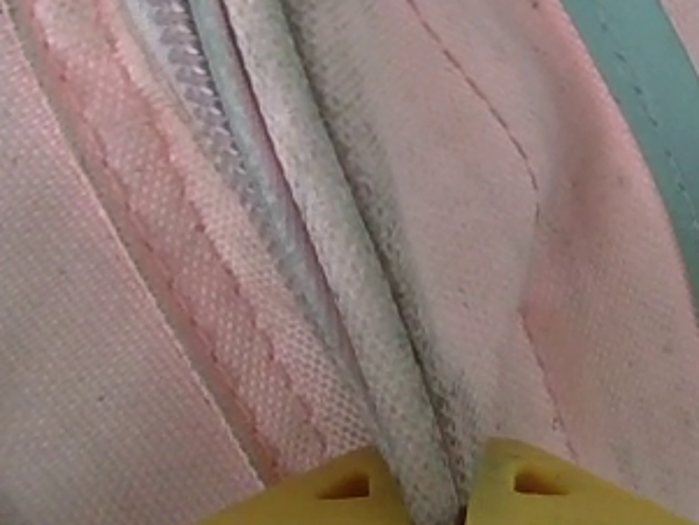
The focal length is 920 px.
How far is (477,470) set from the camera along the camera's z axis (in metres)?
0.083

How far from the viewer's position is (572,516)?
0.076 m

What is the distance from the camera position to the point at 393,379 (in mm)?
82

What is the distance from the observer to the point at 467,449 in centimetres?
8.4

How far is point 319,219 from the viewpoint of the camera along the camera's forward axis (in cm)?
8.0
